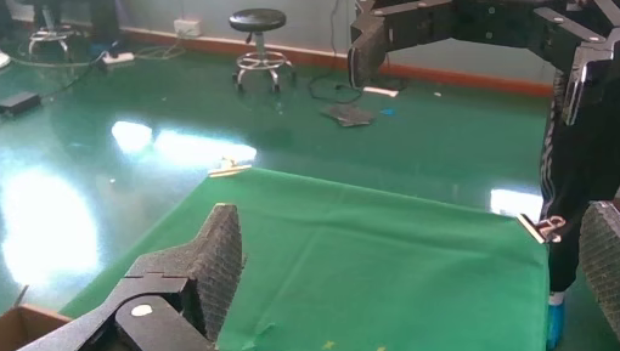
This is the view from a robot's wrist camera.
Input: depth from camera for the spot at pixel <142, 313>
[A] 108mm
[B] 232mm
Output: A
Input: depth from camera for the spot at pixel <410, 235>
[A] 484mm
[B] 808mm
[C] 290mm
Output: B
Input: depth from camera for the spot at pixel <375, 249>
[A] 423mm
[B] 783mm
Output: B
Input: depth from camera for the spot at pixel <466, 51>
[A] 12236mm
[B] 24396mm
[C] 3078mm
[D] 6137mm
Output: C
